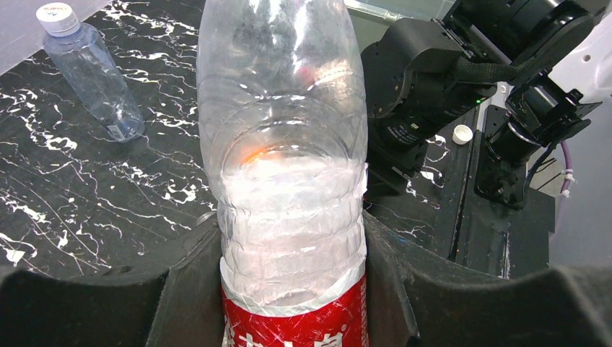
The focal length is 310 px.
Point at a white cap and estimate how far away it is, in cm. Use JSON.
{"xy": [58, 19], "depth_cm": 30.1}
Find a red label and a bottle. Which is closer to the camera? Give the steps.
Red label: at (332, 327), depth: about 9.5 cm
Bottle: at (73, 43), depth: about 31.7 cm
Compare the depths: 9.5 < 31.7
Answer: red label
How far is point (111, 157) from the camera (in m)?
0.431
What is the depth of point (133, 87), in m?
0.504
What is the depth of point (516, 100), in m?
0.414
